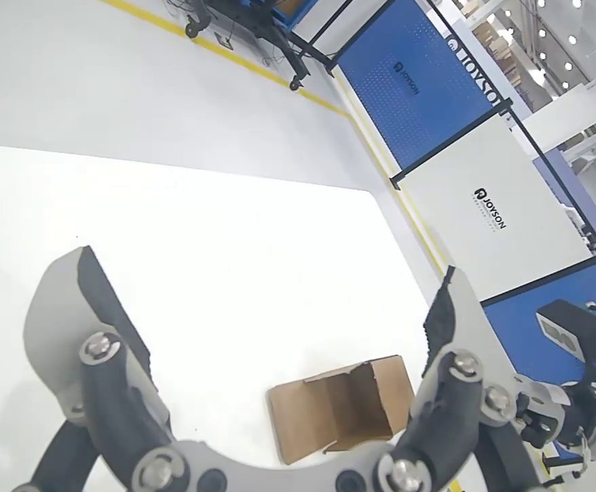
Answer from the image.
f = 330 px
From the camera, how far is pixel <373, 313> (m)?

0.600

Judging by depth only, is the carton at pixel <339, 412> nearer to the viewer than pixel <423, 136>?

yes

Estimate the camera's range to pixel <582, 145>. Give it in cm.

466.4

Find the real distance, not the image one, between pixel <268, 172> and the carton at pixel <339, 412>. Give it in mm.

1530

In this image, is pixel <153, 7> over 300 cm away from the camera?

no

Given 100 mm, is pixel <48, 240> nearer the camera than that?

no

